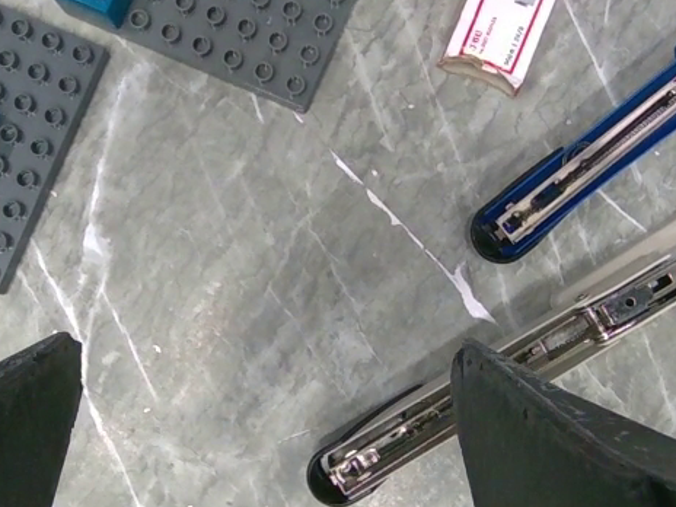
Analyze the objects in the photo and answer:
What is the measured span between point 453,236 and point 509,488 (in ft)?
0.658

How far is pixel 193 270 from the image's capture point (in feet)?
0.976

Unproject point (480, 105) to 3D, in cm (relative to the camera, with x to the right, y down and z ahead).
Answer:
(6.7, -7.1, 30.9)

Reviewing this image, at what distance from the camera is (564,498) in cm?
8.9

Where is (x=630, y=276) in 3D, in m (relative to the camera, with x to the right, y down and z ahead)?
(0.127, 0.010, 0.285)

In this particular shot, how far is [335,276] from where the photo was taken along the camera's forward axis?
0.986 ft

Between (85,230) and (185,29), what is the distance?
0.107 m

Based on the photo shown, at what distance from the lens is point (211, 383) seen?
295mm

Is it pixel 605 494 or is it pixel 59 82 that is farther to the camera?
pixel 59 82

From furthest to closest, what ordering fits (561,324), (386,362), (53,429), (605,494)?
1. (386,362)
2. (561,324)
3. (53,429)
4. (605,494)

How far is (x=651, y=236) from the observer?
30.4cm

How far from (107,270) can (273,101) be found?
114 millimetres

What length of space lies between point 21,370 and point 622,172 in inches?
11.19

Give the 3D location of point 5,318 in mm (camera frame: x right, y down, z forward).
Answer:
(-161, 31, 292)

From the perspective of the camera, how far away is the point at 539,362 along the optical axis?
0.279 meters

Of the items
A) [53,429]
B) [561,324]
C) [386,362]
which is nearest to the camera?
[53,429]

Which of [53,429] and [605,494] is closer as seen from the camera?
[605,494]

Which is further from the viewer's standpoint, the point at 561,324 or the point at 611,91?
the point at 611,91

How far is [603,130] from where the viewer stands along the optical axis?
0.930ft

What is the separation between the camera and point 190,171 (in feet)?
0.985

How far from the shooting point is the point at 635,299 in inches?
11.03

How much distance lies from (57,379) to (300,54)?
21.0 cm

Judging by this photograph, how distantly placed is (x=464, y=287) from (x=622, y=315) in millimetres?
68
